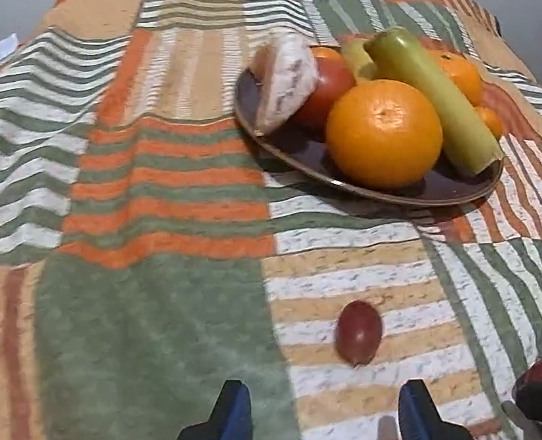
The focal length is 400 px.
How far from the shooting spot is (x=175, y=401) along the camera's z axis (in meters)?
0.132

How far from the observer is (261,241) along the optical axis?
0.197 meters

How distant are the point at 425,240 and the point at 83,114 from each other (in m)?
0.234

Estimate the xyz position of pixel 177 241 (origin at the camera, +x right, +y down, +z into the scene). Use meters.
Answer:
(-0.045, 0.009, 0.192)

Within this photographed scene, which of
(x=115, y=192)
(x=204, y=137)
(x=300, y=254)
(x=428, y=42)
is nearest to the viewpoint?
(x=300, y=254)

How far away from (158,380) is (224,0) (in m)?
0.448

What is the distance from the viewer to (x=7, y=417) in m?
0.124

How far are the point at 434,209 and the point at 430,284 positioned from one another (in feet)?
0.198

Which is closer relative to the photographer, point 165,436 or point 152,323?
point 165,436

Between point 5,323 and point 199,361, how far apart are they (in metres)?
0.091

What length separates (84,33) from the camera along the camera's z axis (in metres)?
0.362

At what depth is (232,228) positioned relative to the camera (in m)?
0.201

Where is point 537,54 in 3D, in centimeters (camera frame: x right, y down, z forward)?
(121.0, -86.2, 150.1)

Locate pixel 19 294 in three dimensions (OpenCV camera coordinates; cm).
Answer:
(-11.1, 2.7, 15.0)

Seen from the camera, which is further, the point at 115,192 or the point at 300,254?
the point at 115,192

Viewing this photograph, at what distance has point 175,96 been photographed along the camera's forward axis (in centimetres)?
28.0

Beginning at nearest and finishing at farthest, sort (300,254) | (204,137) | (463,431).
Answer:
(463,431), (300,254), (204,137)

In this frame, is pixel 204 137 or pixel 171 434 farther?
pixel 204 137

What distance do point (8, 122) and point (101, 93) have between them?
0.073 metres

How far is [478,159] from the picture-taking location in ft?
0.731

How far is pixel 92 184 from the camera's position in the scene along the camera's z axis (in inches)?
8.61

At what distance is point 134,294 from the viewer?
169 millimetres

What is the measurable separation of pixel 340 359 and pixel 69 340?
10.9 cm
